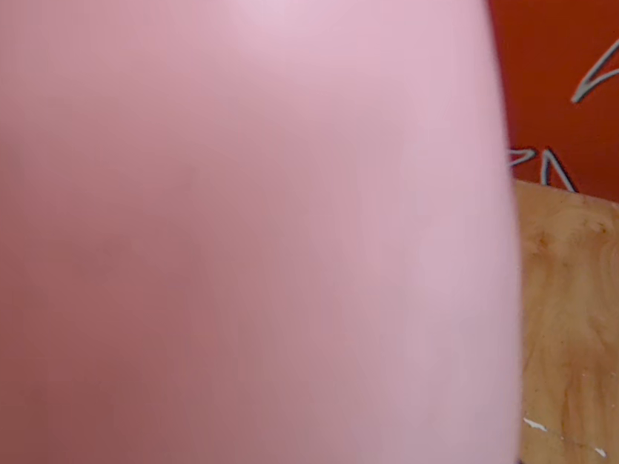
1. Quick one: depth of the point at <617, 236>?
About 18.6 in from the camera.
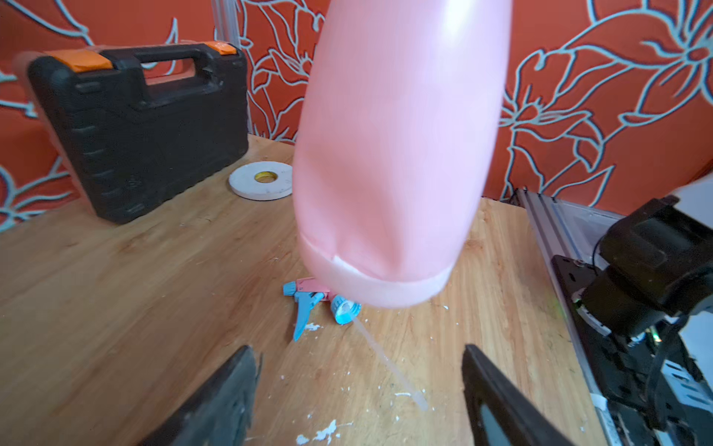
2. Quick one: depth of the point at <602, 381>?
About 10.1 in from the camera.
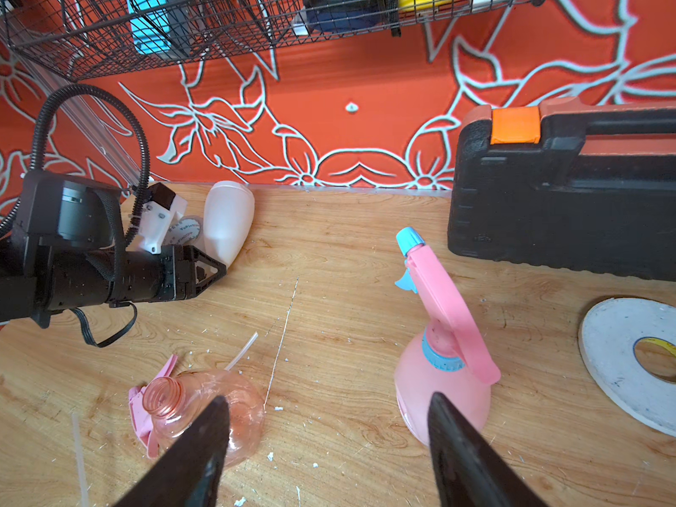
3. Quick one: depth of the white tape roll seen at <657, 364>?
About 11.2 in from the camera.
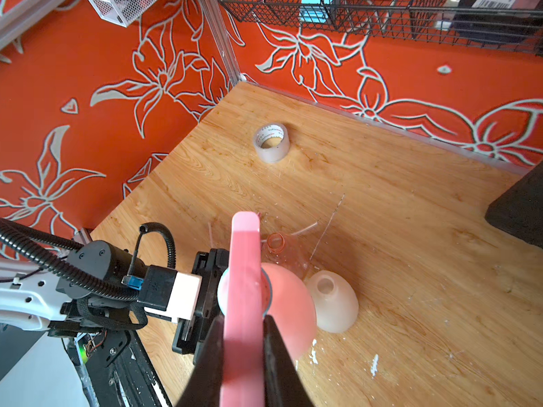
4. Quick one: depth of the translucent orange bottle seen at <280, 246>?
About 14.5 in from the camera.
